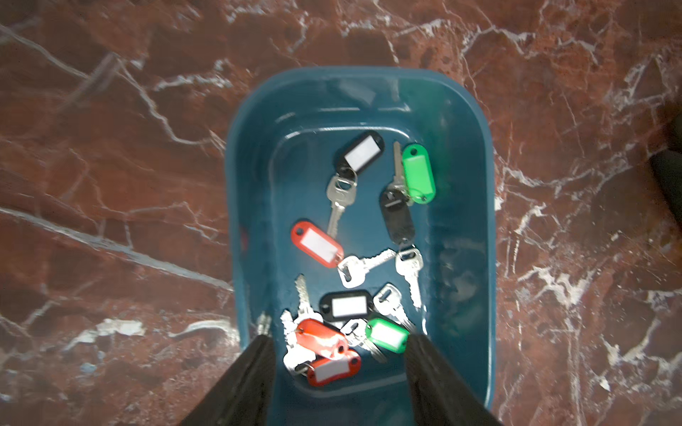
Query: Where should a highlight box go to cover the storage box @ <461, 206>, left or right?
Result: Right
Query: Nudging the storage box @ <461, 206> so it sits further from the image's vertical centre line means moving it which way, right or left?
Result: Right
